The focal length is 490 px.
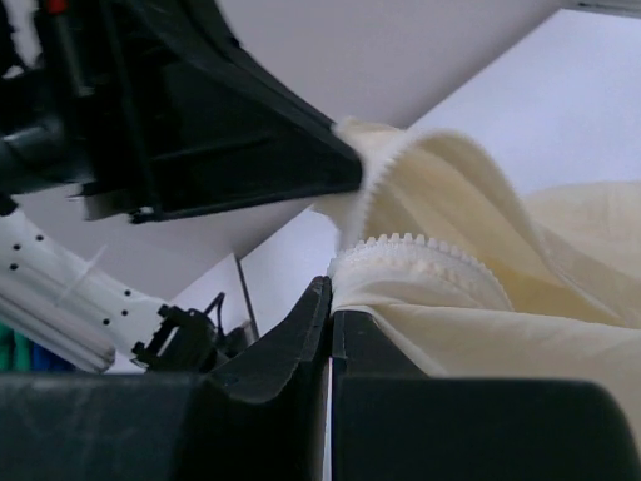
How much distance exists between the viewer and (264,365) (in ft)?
0.274

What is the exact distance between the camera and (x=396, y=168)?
16.2 centimetres

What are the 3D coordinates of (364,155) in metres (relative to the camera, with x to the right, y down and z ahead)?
(0.015, -0.029, 0.168)

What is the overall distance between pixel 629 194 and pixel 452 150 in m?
0.396

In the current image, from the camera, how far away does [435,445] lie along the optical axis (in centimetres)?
3.1

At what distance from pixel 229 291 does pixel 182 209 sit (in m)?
0.621

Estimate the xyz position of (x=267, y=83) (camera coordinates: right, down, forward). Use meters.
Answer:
(-0.020, -0.060, 0.186)

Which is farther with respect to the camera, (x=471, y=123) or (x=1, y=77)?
(x=471, y=123)

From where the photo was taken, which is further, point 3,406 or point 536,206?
point 536,206

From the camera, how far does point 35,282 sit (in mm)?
499

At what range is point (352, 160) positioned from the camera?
0.546ft

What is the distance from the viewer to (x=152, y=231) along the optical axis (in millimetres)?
824

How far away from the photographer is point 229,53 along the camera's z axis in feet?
0.633

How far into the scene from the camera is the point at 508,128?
0.660 metres

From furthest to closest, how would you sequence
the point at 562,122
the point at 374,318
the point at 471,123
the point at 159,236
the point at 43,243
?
the point at 159,236 > the point at 471,123 > the point at 562,122 > the point at 43,243 > the point at 374,318

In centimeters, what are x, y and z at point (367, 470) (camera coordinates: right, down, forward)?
(0.3, 1.4, 3.0)

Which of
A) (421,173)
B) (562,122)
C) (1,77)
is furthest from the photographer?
(562,122)

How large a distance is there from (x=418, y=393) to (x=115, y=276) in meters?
0.889

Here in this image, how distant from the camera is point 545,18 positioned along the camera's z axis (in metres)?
0.808

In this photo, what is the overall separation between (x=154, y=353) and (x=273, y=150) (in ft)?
1.349

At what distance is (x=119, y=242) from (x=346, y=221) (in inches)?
28.85

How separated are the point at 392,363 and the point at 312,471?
0.023 metres
